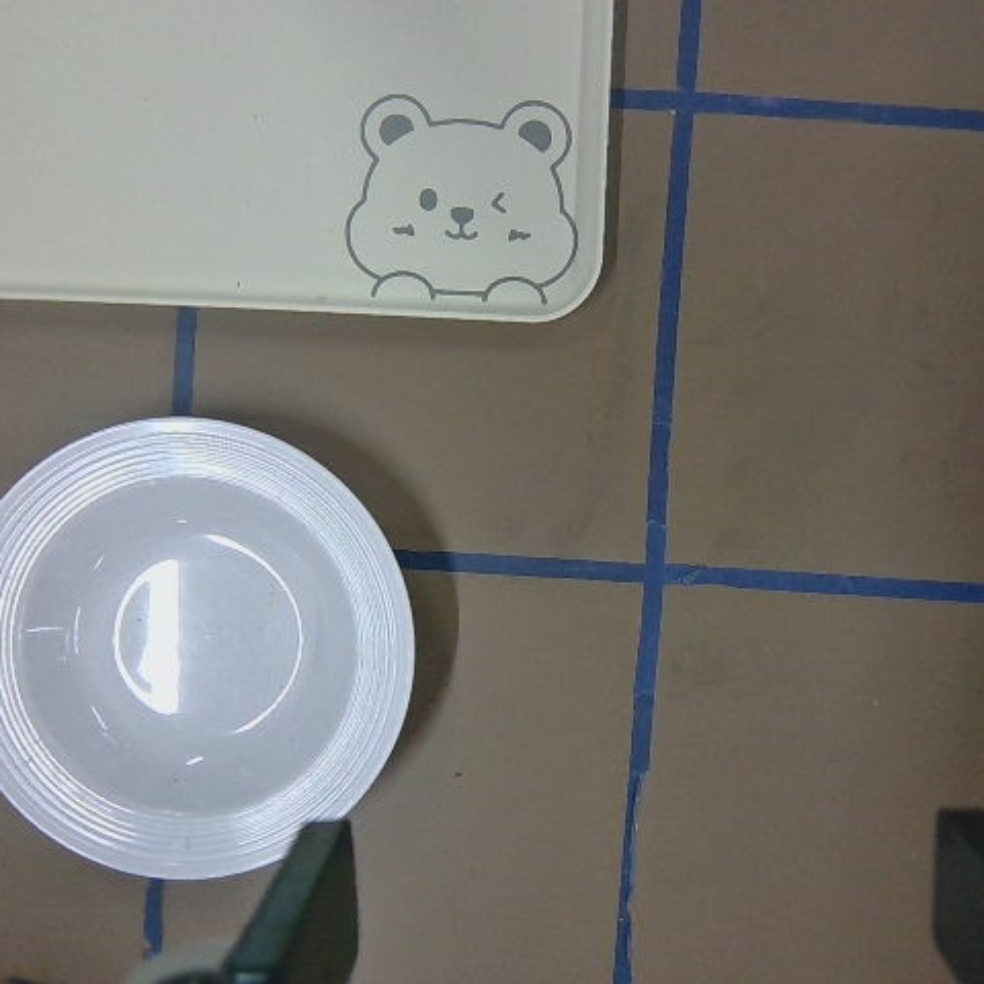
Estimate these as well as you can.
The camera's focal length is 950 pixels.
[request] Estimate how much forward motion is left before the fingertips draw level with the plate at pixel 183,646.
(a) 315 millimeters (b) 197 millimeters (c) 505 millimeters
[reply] a
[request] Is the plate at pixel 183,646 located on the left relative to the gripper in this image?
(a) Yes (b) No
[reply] a
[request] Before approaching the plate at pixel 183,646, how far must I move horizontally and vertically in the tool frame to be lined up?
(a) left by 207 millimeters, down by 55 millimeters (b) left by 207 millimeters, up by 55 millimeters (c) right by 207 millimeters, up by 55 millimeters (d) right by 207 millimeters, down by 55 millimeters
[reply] a
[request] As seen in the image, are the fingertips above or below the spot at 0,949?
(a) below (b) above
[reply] b
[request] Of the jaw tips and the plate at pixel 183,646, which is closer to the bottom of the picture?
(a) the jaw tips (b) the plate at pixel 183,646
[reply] a
